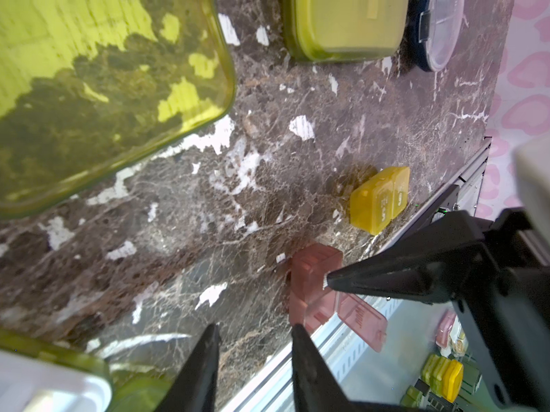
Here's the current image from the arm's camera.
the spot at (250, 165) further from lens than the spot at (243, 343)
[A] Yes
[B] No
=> [B]
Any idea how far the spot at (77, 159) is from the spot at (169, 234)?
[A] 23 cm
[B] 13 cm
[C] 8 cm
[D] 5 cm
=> [D]
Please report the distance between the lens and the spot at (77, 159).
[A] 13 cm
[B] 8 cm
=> [B]
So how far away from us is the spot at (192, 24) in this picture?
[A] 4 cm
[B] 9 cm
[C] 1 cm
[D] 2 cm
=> [B]
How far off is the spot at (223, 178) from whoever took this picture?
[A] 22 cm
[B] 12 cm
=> [B]
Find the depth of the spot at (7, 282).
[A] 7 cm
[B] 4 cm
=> [A]
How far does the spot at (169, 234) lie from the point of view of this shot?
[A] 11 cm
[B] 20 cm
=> [A]
